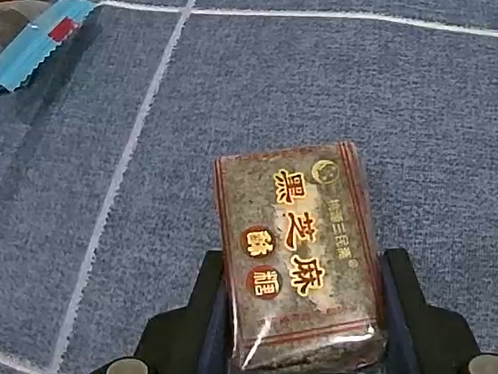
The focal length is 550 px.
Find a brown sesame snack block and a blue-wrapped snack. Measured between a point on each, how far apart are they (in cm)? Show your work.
Brown sesame snack block: at (294, 212), depth ≈ 11.5 cm
Blue-wrapped snack: at (7, 40), depth ≈ 15.4 cm
Offset across the image ≈ 10.2 cm
Depth offset = 15.4 - 11.5 = 3.9 cm
Distance = √(offset across the image² + depth offset²) = √(10.2² + 3.9²) = 10.9 cm
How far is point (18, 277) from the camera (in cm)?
13.4
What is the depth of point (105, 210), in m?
0.144
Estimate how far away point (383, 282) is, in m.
0.109
